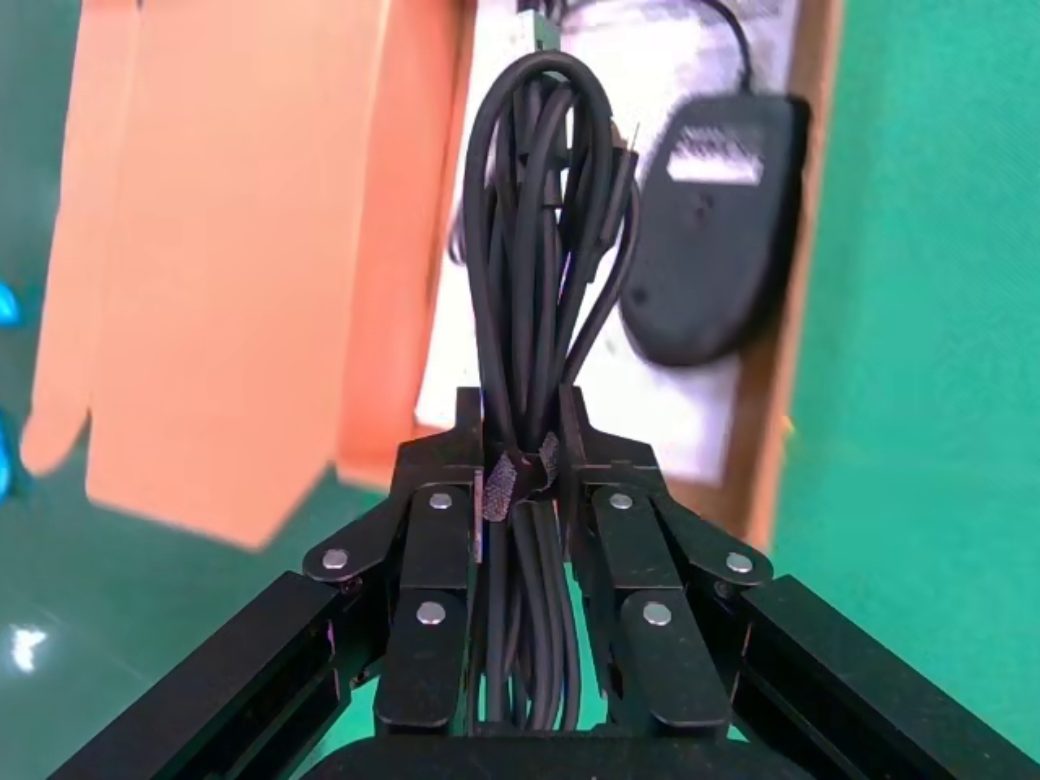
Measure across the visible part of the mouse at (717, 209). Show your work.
True size ≈ 12.3 cm
Edges: (689, 366), (748, 46)
Apparent size = √((748 − 689)² + (366 − 46)²) = 325 px
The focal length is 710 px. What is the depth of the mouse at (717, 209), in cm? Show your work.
Distance = focal length × true size ÷ apparent size = 710 × 12.3 ÷ 325 = 26.9 cm
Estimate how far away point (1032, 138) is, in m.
0.219
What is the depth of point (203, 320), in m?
0.351
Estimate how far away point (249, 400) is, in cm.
33.4
